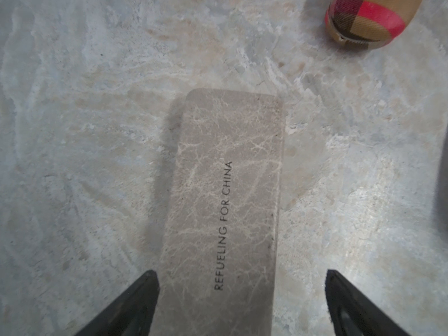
To point right at the marble-look case @ (227, 174), I need to shift 0.009 m left and 0.034 m up.
Along where the gripper points, the separation between its tips and the marble-look case @ (227, 174) is 0.040 m.
